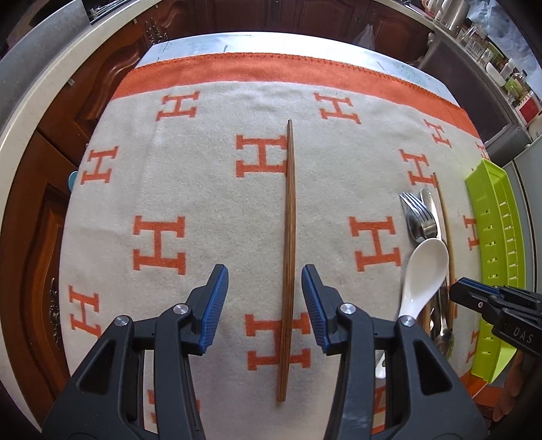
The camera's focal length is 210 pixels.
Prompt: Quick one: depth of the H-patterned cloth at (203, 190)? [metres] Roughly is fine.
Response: about 0.16 m

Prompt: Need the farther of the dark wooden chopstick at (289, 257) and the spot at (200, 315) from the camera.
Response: the dark wooden chopstick at (289, 257)

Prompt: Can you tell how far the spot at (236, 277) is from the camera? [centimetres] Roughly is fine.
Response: about 14 cm

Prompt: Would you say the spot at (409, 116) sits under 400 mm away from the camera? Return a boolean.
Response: true

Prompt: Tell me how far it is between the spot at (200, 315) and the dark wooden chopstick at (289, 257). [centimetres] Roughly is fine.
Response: about 8 cm

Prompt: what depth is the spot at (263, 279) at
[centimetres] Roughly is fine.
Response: about 14 cm

